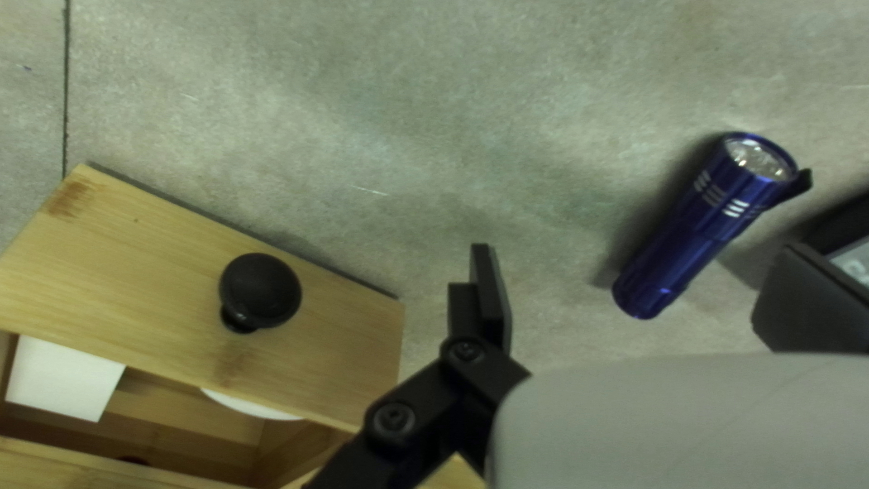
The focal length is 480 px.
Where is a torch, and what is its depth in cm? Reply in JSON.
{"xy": [693, 236], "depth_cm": 17.9}
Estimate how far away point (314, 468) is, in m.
0.248
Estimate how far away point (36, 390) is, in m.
0.222
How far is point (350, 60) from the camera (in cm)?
15.6
